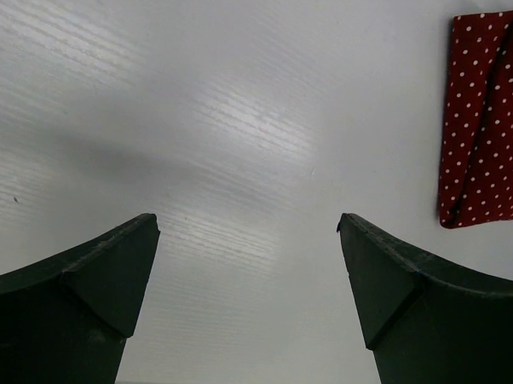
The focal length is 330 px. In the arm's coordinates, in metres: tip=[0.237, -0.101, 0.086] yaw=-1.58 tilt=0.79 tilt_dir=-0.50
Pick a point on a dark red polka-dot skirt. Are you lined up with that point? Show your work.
Dark red polka-dot skirt: at (485, 179)
Going straight down, the gripper lands at: (200, 185)
Gap right in the image ~ 0.271 m
Gap up in the image ~ -0.018 m
Image right, in the arm's axes = (cos(yaw), sin(yaw)) = (cos(-1.58), sin(-1.58)) = (-0.009, -1.000)
Image up, in the arm's axes = (-sin(yaw), cos(yaw)) = (1.000, -0.009)
Move = gap right * image right + gap up * image up = 0.271 * (-0.009, -1.000) + (-0.018) * (1.000, -0.009) = (-0.020, -0.271) m
Target = tip + move = (0.237, -0.101) + (-0.020, -0.271) = (0.217, -0.372) m
Length of the move = sqrt((-0.020)**2 + (-0.271)**2) = 0.272 m
Lined up (within 0.02 m)? 0.272 >= 0.02, so no
